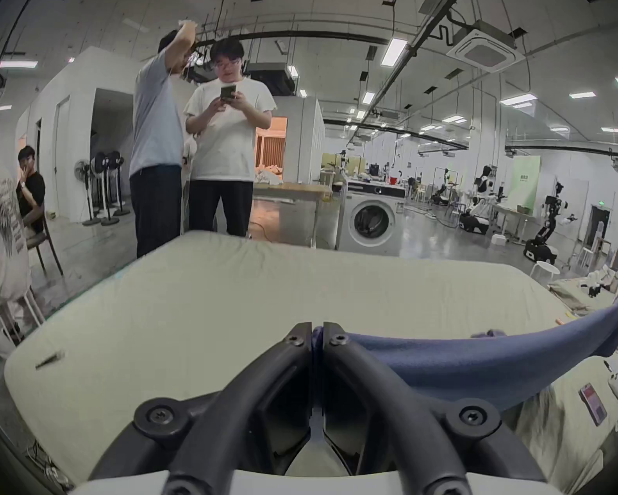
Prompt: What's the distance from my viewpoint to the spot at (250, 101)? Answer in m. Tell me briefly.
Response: Roughly 1.10 m.

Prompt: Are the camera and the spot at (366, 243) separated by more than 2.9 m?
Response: Nope.

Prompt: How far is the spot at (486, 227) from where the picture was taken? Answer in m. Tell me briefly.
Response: 3.82 m.

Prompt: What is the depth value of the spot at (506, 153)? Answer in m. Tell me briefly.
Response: About 4.69 m.

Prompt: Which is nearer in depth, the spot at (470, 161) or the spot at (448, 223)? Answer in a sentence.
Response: It's the spot at (448, 223).

